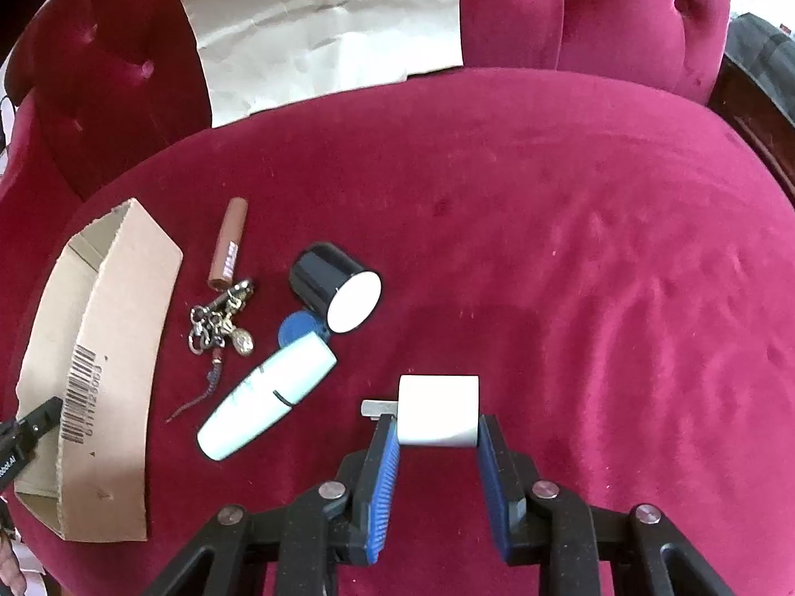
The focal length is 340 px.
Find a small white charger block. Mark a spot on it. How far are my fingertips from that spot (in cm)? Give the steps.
Where the fingertips would meet: pixel (443, 430), depth ≈ 12.9 cm
Small white charger block: pixel (440, 408), depth ≈ 12.0 cm
Ahead = object depth − fingertip depth = 12.0 − 12.9 = -0.9 cm
Right of the fingertips ≈ -0.1 cm
Down from the fingertips ≈ -1.1 cm
Distance = √(ahead² + right² + down²) = √((-0.9)² + (-0.1)² + (-1.1)²) = 1.4 cm
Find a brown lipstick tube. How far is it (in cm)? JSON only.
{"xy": [228, 244], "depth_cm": 19.1}
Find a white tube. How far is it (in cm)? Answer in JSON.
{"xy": [265, 401], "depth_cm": 14.4}
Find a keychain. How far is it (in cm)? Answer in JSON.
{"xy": [220, 316], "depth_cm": 17.9}
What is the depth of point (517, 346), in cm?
16.9
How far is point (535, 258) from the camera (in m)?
0.19
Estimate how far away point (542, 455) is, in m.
0.15
